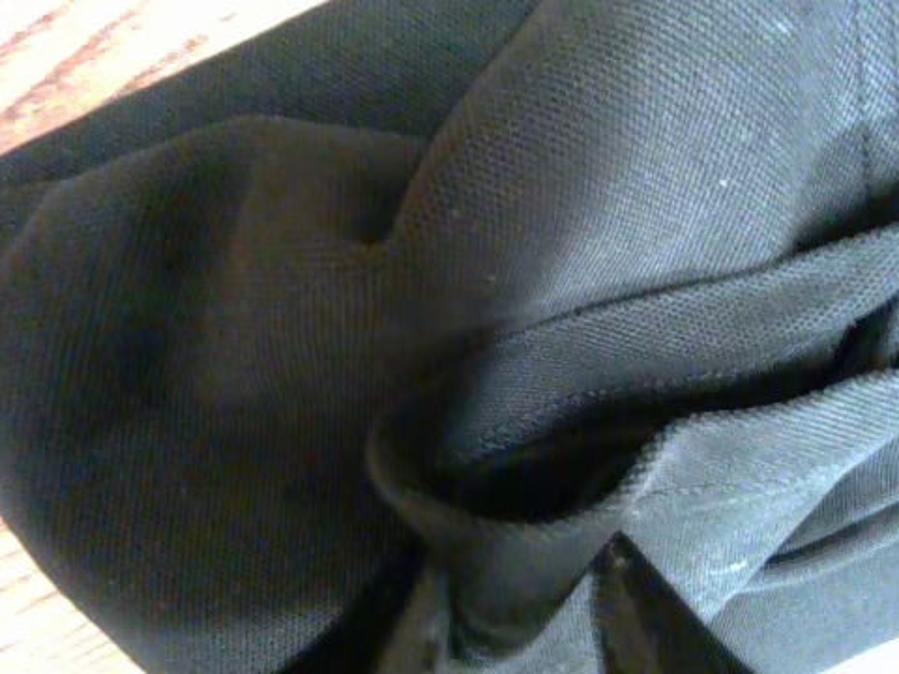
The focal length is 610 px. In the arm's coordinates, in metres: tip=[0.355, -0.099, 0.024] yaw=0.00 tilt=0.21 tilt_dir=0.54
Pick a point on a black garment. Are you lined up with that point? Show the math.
Black garment: pixel (639, 272)
Going straight down, the gripper lands at: (520, 553)
Error right in the image: about 0.016 m
Error up in the image: about 0.044 m
Image right, in the arm's axes = (cos(yaw), sin(yaw)) = (cos(0.00), sin(0.00)) = (1.000, 0.000)
Image up, in the arm's axes = (-sin(yaw), cos(yaw)) = (0.000, 1.000)
Move = error right * image right + error up * image up = 0.016 * (1.000, 0.000) + 0.044 * (0.000, 1.000) = (0.016, 0.044) m
New position = tip + move = (0.355, -0.099) + (0.016, 0.044) = (0.371, -0.055) m
Length of the move = sqrt(0.016^2 + 0.044^2) = 0.047 m
Lined up (within 0.02 m)? 0.047 >= 0.02, so no
